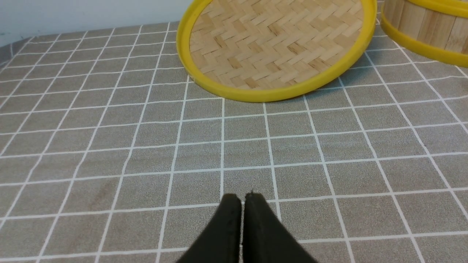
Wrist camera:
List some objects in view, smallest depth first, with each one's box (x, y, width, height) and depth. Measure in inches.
1. round woven bamboo tray: [381, 0, 87, 67]; 15.8 in
2. round woven bamboo tray: [176, 0, 201, 102]; 17.6 in

